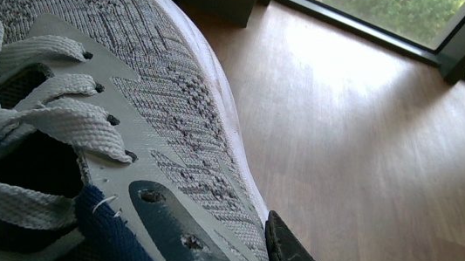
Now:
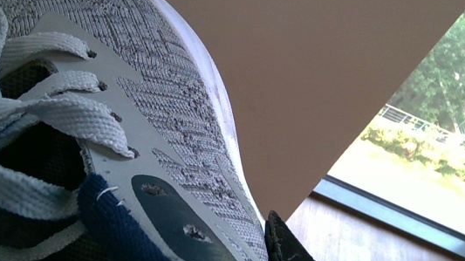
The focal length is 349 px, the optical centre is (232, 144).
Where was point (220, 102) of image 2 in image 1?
[222, 96]
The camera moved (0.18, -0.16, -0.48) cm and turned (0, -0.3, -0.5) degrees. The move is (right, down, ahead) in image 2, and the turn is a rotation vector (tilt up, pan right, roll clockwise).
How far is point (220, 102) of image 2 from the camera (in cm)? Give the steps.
Match in image 1: (222, 96)
Lens distortion: small
Corrected for the turn = (222, 96) rotated by (0, 0.3, 0.5) degrees = (224, 96)
Shift in y = 96 − 102 = -6 px, too small to triangulate
Depth by eye ≈ 11.6 cm
